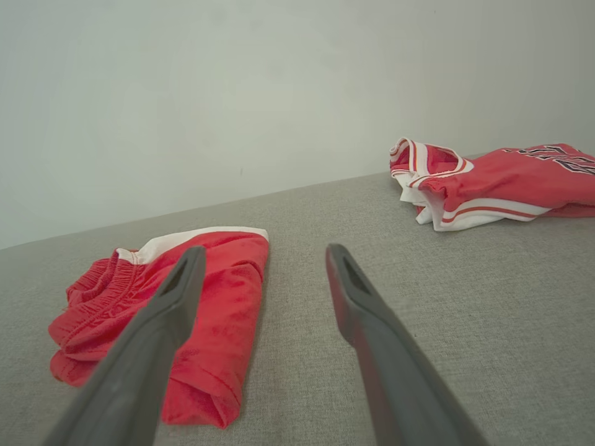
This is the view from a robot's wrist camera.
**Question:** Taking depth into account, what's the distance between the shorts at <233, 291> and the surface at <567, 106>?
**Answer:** Roughly 74.6 cm in a straight line.

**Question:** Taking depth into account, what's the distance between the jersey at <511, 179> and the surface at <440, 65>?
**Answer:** Roughly 40.7 cm in a straight line.

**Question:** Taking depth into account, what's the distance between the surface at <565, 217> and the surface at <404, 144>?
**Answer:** Roughly 20.0 cm in a straight line.

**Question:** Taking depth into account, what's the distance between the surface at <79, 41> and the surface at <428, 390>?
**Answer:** Roughly 76.5 cm in a straight line.

